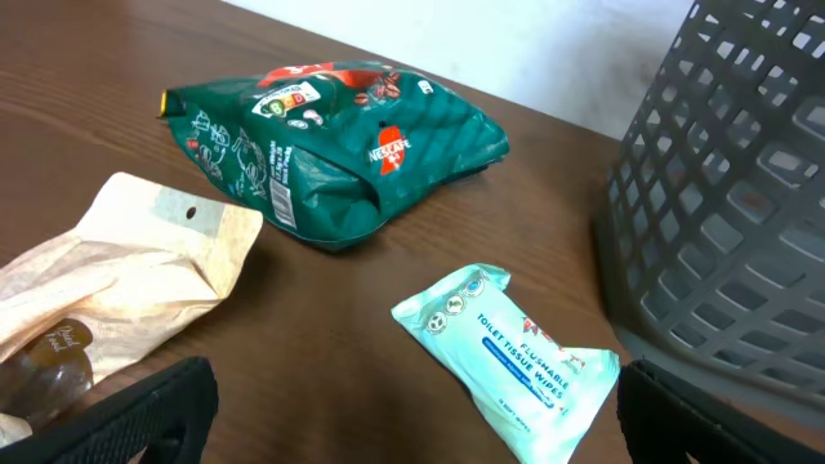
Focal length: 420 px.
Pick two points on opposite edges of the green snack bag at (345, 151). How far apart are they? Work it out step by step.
Real size: about 23.0 cm
Edge pixels: (209, 177), (495, 123)
Size in the image = sqrt((495 - 209)^2 + (177 - 123)^2) = 291 px
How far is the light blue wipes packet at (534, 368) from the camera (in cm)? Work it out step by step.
Real size: about 11.5 cm
Edge pixels: (451, 274), (587, 429)
Size in the image = sqrt((587 - 451)^2 + (429 - 274)^2) = 206 px
Depth = focal length * real size / size in the image = 420 * 11.5 / 206 = 23.4 cm
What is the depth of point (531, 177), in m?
0.458
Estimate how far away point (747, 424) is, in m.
0.063
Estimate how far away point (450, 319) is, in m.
0.247
